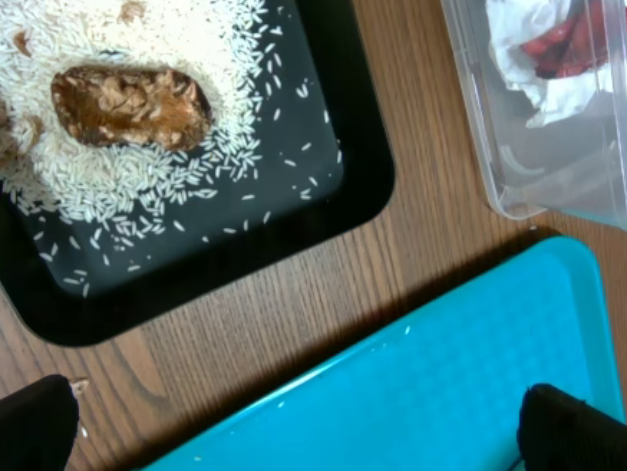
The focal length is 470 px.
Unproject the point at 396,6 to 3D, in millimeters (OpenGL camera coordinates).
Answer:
(48, 132, -269)

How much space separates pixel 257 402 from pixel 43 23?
0.22 m

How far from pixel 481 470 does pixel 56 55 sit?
1.291ft

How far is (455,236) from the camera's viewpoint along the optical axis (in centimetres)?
31.4

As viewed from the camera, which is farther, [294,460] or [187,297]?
[294,460]

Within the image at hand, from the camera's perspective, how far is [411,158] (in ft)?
0.95

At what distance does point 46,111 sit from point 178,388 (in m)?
0.16

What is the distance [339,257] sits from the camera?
0.28 metres

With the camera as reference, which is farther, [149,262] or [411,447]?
[411,447]

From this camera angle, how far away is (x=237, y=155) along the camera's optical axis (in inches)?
9.73

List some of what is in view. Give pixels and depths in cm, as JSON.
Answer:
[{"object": "shallow black rectangular plastic tray", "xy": [356, 165], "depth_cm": 26.6}]

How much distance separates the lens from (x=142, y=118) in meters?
0.21

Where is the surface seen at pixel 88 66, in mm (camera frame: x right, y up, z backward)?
(-101, 76, -205)

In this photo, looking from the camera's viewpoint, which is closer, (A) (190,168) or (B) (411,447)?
(A) (190,168)

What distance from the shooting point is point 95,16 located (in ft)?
0.68

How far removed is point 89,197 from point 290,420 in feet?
0.58

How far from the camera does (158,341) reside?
25.4cm

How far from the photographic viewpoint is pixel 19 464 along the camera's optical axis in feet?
0.25
